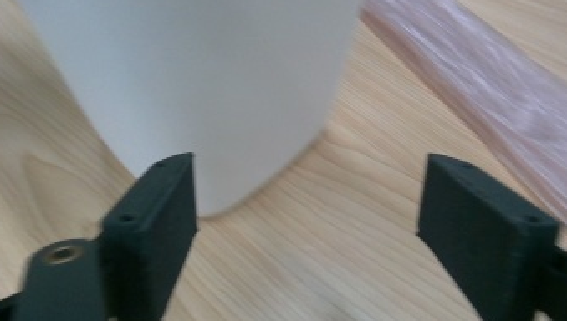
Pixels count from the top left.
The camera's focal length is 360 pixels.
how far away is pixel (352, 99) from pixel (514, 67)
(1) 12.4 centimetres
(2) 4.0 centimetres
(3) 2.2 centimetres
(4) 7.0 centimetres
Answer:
(1)
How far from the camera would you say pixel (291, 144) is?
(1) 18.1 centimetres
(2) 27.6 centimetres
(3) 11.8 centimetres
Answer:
(1)
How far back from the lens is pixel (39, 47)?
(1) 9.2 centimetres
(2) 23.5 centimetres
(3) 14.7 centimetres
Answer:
(2)
